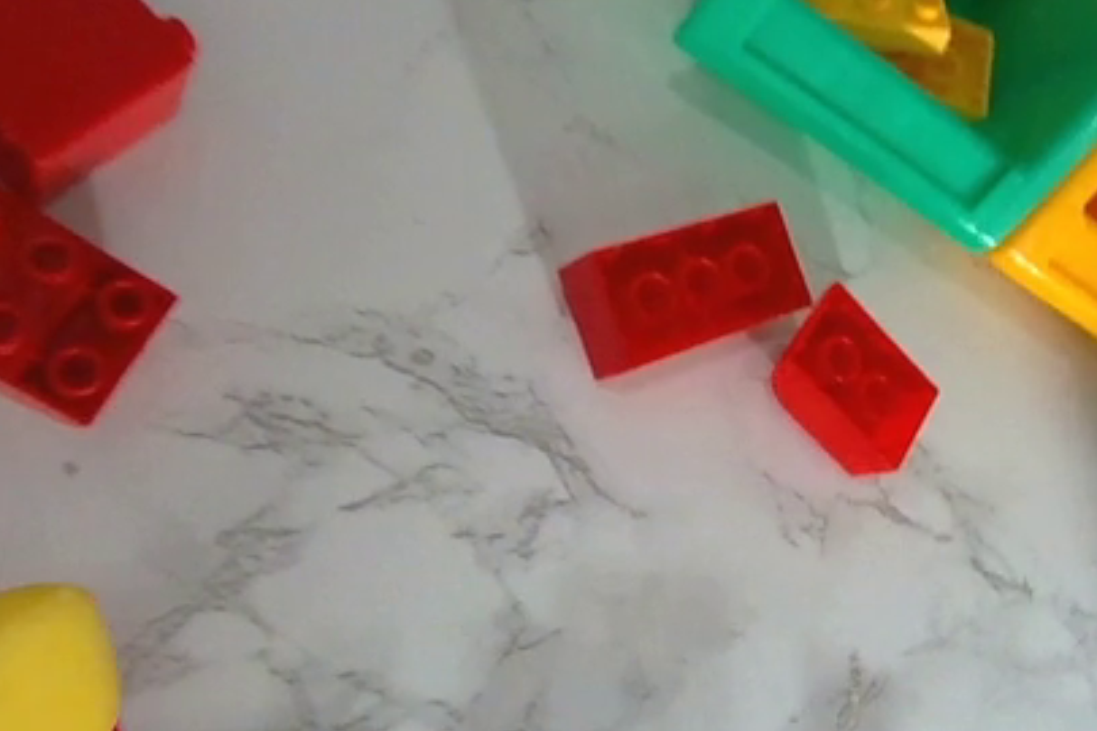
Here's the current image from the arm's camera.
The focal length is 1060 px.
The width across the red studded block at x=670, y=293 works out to 1.2in.
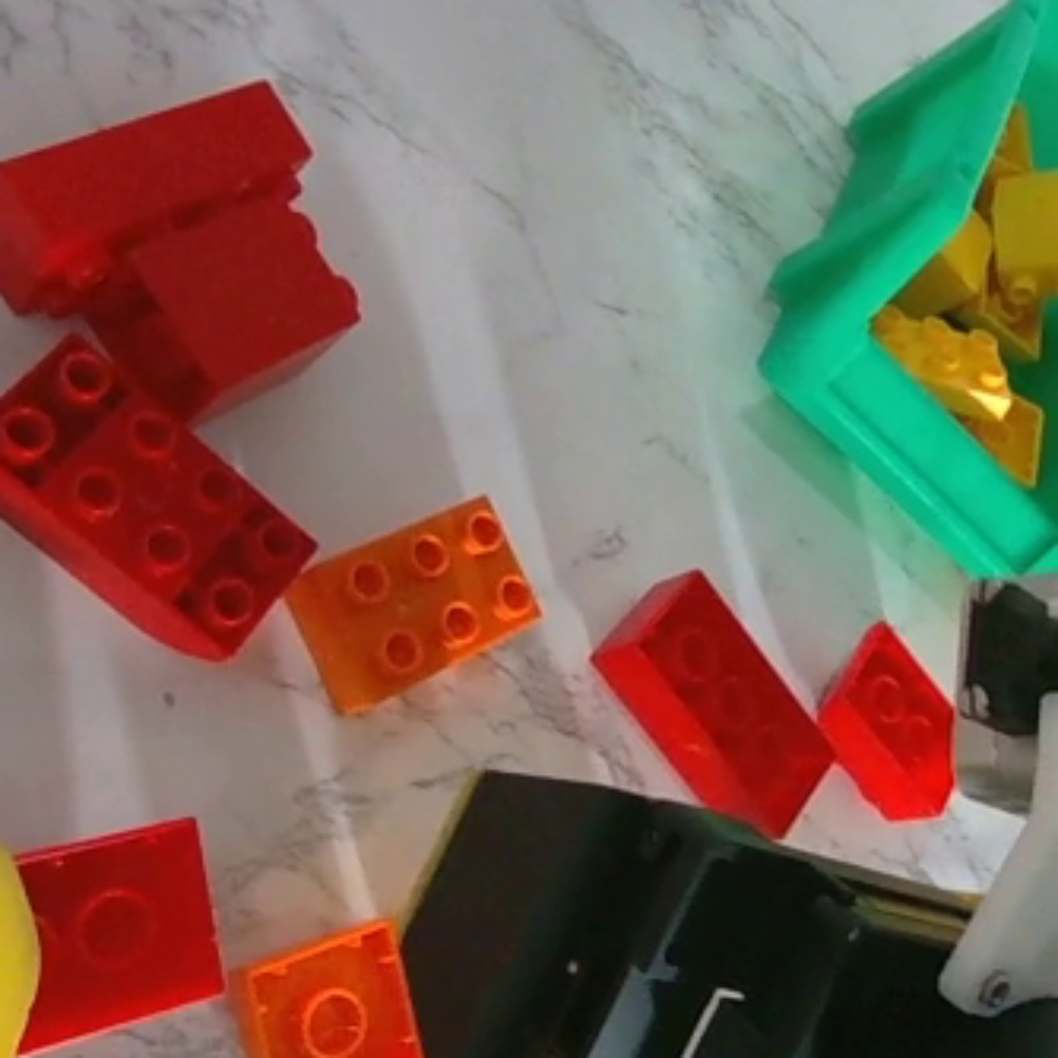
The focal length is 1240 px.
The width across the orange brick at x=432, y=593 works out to 1.2in.
